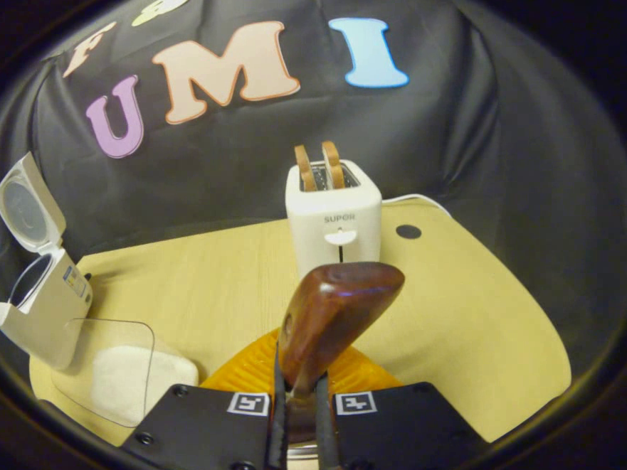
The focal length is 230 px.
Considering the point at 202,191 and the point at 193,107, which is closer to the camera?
the point at 193,107

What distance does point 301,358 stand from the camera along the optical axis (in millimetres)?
76

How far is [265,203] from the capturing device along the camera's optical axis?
645 mm

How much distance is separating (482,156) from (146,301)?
37.55 inches

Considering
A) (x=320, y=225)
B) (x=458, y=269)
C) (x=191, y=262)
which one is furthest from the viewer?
(x=191, y=262)

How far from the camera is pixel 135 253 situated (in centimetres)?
50.9

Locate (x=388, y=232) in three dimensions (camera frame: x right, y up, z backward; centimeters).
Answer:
(15.7, 0.5, -46.1)

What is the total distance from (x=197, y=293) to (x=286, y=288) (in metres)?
0.168

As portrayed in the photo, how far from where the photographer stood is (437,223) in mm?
470

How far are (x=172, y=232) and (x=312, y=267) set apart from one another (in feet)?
1.945

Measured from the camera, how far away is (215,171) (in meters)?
0.576

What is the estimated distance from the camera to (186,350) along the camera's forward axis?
0.259 m

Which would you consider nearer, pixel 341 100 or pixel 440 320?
pixel 440 320

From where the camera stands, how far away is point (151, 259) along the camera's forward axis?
0.476 meters

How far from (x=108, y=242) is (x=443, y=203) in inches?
47.05

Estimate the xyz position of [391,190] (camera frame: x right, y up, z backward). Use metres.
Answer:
(0.218, 0.139, -0.599)

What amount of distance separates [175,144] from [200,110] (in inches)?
5.17

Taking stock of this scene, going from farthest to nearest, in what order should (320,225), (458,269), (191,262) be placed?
(191,262) → (458,269) → (320,225)

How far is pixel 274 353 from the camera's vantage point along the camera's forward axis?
0.104 m

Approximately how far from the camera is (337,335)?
0.069m

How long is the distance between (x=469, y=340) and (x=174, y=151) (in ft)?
2.634

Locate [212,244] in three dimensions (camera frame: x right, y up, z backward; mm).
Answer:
(-239, -24, -503)

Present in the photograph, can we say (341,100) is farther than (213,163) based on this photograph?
No
